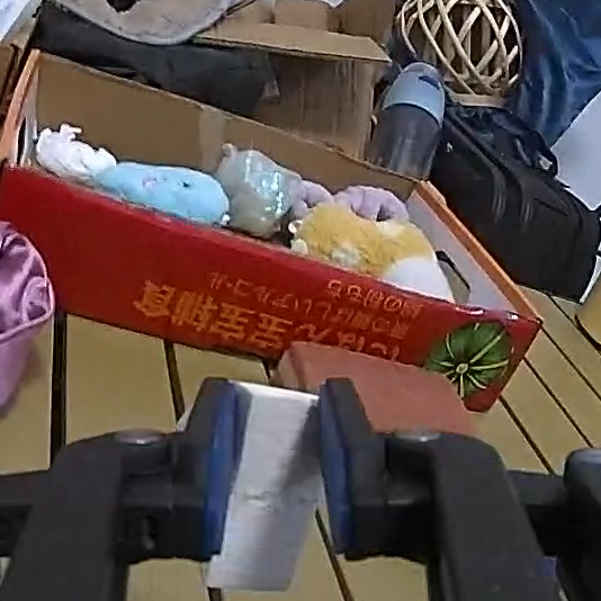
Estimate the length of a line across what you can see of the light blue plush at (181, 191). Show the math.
Real size ≈ 8.4 cm
Endpoints: (106, 170), (229, 206)
Size in pixels = √((229 - 106)² + (206 - 170)²) = 128 px
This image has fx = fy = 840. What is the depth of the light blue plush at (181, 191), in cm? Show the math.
Depth = focal length × real size / size in pixels = 840 × 8.4 / 128 = 55.1 cm
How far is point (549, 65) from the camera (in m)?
1.107
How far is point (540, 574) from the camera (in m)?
0.069
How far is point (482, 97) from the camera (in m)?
1.140
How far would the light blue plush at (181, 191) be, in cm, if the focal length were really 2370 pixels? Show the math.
Depth = focal length × real size / size in pixels = 2370 × 8.4 / 128 = 155.5 cm
